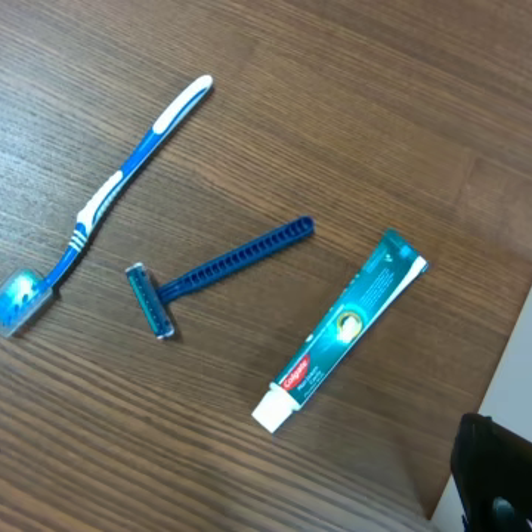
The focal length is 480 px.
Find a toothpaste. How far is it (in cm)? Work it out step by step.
Location: (396, 265)
Opposite edges: (256, 417), (410, 246)
Size in pixels = √((410 - 256)² + (417 - 246)²) = 230 px
Real size ≈ 14.2 cm
Distance = focal length · real size / size in pixels = 480 · 14.2 / 230 = 29.6 cm
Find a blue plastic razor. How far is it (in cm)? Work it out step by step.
Location: (154, 297)
Opposite edges: (140, 306), (312, 224)
Size in pixels = √((312 - 140)² + (306 - 224)²) = 191 px
Real size ≈ 11.2 cm
Distance = focal length · real size / size in pixels = 480 · 11.2 / 191 = 28.1 cm
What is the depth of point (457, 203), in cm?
31.3
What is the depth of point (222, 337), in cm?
28.5
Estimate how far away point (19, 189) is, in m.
0.274
